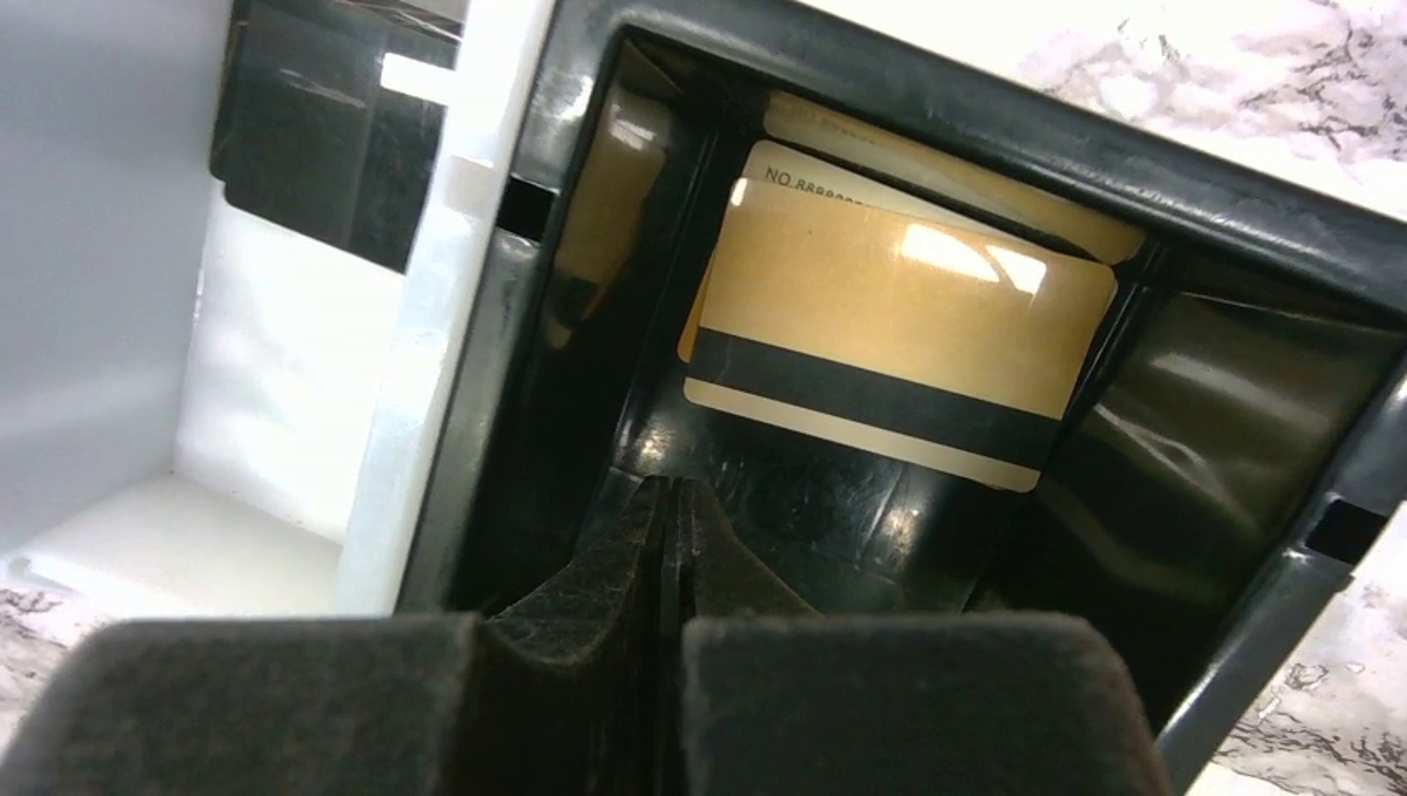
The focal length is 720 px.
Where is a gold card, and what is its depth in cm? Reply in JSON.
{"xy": [896, 327], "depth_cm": 16.4}
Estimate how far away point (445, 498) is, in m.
0.11
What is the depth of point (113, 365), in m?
0.18
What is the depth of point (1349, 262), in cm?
8.2
